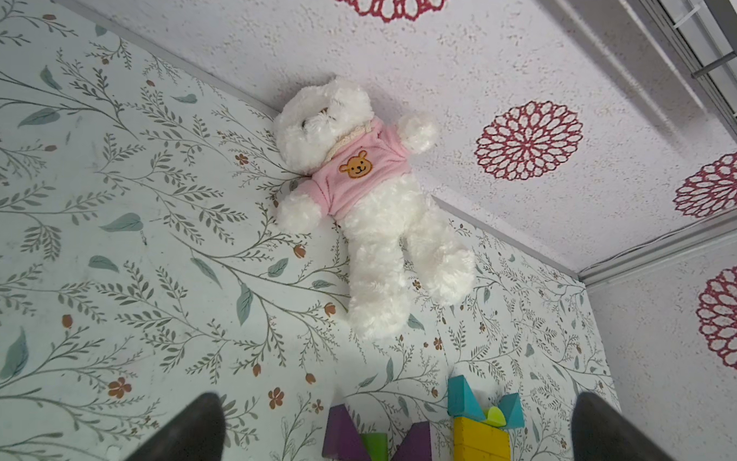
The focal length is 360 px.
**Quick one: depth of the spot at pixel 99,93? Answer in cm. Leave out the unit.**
39.2

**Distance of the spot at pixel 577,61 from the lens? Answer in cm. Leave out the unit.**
44.4

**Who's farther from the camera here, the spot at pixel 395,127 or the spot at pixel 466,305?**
spot at pixel 466,305

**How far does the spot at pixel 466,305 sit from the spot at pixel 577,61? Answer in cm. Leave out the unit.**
36.2

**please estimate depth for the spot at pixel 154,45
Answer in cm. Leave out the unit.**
47.8

